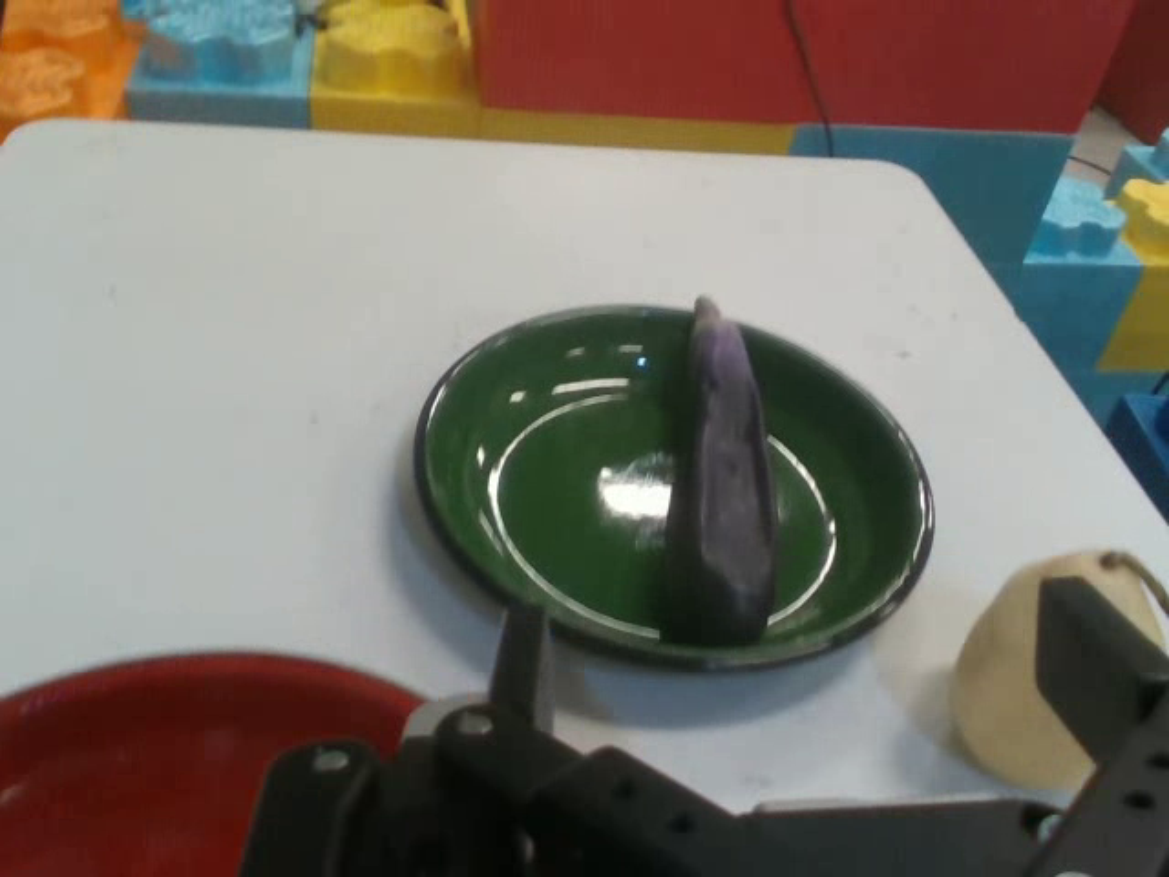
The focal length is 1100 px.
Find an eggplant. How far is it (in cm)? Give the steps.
Location: (724, 475)
Endpoints: (674, 472), (770, 474)
Size in pixels = sqrt((770 - 674)**2 + (474 - 472)**2) = 96 px
True size ~ 4.3 cm
Depth = focal length * true size / size in pixels = 1100 * 4.3 / 96 = 49.3 cm
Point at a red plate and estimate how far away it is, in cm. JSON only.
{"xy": [167, 750], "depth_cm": 36.1}
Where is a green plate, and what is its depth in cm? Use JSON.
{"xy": [512, 439], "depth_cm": 51.1}
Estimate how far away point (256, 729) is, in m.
0.37
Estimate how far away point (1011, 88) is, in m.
1.07
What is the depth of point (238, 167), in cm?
67.7
